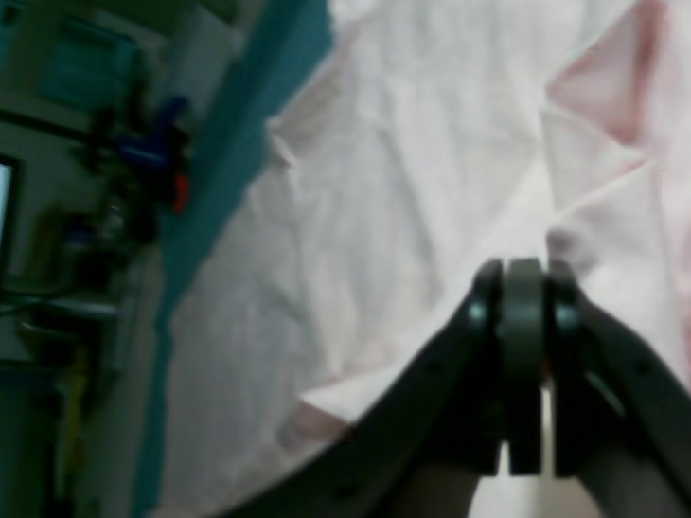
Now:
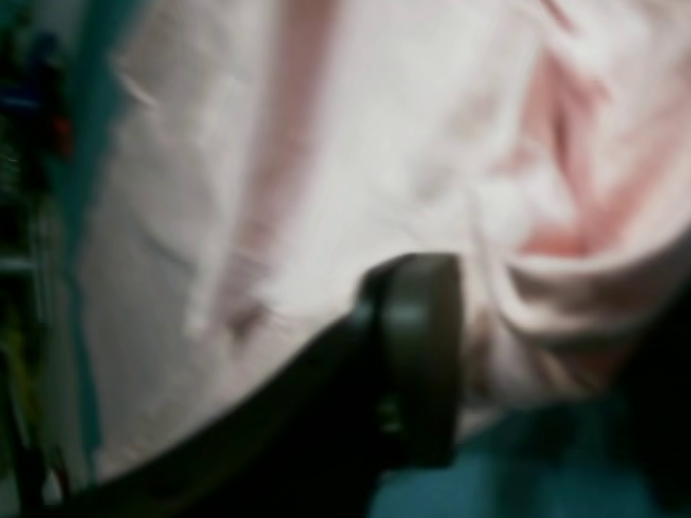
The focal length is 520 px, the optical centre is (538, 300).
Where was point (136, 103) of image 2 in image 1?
[278, 162]
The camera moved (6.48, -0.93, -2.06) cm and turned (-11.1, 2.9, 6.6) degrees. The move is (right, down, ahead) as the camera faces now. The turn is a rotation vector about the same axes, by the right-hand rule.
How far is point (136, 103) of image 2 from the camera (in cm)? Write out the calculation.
Match in image 1: (278, 162)
Lens distortion: small
Corrected for the turn = (278, 162) rotated by (11.1, -2.9, -6.6) degrees = (203, 78)
Disparity in x = 203 − 136 = 67 px
Pixels from centre = 203 − 538 = -335 px
Depth = (focal length × move right − pixels from centre × move ahead) ÷ disparity = (520 × 6.48 − (-335) × (-2.06)) ÷ 67 = (3369.6 − 690.1) ÷ 67 = 2679.5 ÷ 67 = 40.0 cm
